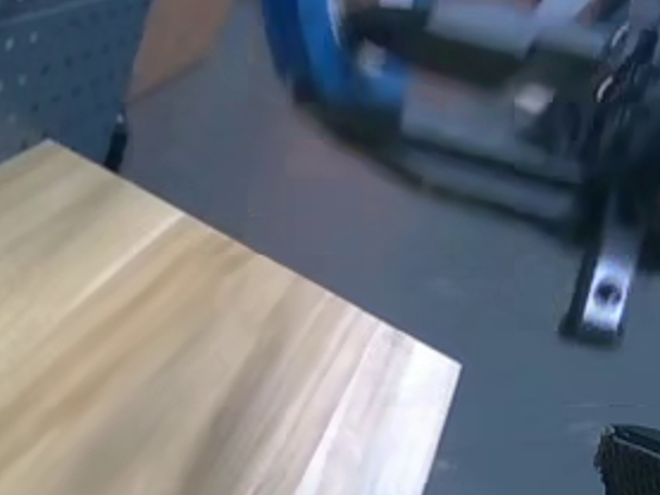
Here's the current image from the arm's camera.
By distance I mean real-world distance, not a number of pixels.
- What's the distance between point column 282, row 320 and point column 15, row 308? Tell me briefly.
- 154 mm or so.
- Checking: how far is point column 122, row 205 from my camera right now? Tell me briefly.
- Depth: 552 mm.
- For my depth test, please say which of point column 15, row 308 and point column 58, row 491 is the farther object. Answer in a sentence.
- Point column 15, row 308 sits farther back.
- What distance separates point column 51, row 272 from the camera? Answer in a sentence.
- The camera is 464 mm from point column 51, row 272.
- If you measured from the camera, would point column 494, row 153 or point column 306, row 384 be closer? Tell me briefly.
- Closer: point column 494, row 153
- Depth reading at point column 282, row 320? Tell me briefly.
- Estimated at 523 mm.
- From point column 122, row 205, how far is point column 494, row 153? Tell me briefly.
- About 330 mm apart.
